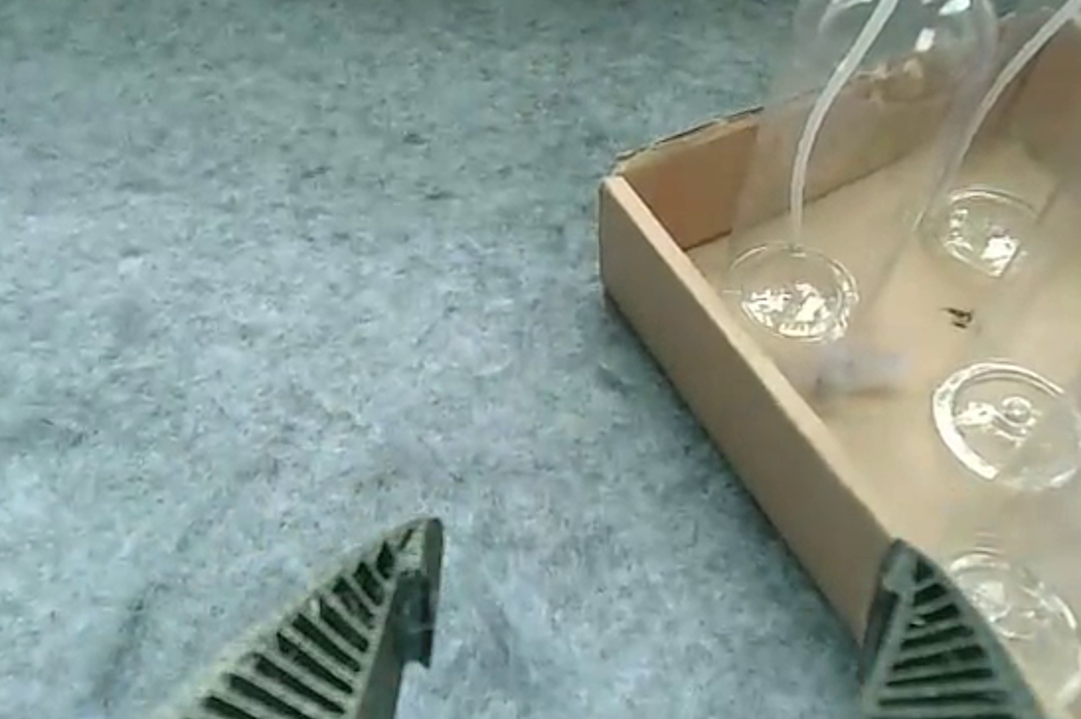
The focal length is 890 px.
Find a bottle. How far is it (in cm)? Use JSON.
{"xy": [894, 40], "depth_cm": 17.0}
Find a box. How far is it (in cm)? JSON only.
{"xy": [848, 479], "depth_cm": 17.3}
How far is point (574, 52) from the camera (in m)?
0.318
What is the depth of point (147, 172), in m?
0.287
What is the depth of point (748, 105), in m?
0.299
